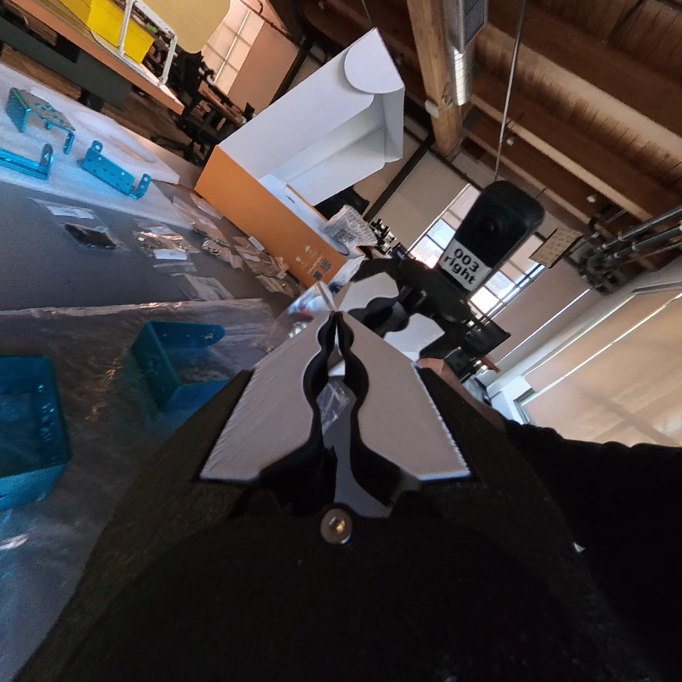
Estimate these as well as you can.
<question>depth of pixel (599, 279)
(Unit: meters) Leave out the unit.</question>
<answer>4.982</answer>
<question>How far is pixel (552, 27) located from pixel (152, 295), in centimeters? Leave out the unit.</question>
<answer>455.0</answer>
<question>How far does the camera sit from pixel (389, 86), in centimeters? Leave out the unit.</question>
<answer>40.3</answer>
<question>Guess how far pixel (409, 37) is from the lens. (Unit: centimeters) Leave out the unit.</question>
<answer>439.7</answer>
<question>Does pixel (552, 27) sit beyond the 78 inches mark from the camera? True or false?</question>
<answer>true</answer>
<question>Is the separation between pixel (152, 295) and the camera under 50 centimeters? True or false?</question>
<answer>true</answer>
